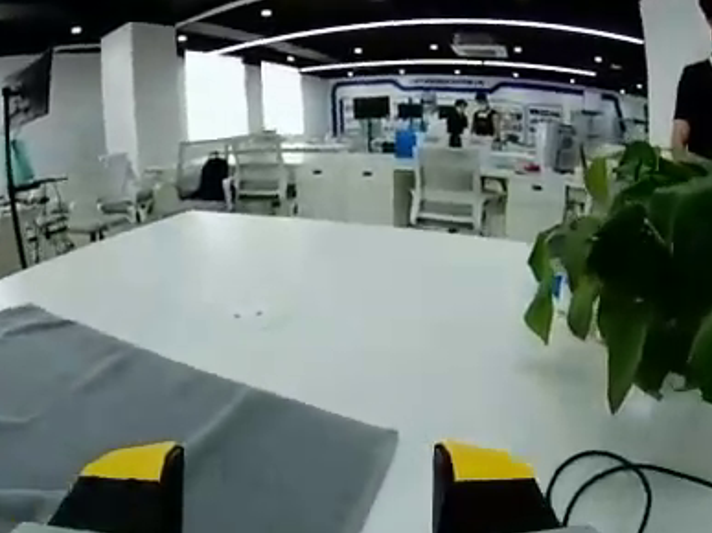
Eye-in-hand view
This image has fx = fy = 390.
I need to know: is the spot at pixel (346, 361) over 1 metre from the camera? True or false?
False.
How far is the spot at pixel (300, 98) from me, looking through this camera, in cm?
584.7 centimetres, roughly.
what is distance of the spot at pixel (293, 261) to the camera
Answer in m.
Depth: 0.795 metres.
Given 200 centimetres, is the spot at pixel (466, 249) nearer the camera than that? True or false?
True.
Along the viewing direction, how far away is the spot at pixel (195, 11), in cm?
It's roughly 382.3 centimetres from the lens.
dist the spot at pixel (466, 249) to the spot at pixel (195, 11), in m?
Best guess: 4.843 metres.
